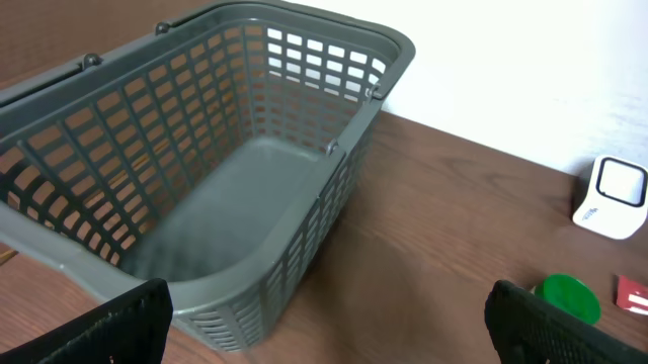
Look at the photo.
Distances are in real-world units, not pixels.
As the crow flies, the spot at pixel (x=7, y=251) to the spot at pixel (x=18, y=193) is 27.4 cm.
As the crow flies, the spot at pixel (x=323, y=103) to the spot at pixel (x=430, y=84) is 28.2 cm.
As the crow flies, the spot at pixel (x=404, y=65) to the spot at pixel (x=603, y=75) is 41.0 cm.
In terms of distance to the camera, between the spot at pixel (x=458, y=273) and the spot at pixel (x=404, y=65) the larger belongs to the spot at pixel (x=458, y=273).
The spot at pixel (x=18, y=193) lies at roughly 29.9 cm from the camera.
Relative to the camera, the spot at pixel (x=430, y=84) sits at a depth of 69.2 cm.
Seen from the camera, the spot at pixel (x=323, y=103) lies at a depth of 54.0 cm.
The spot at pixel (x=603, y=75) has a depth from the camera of 54.1 cm.
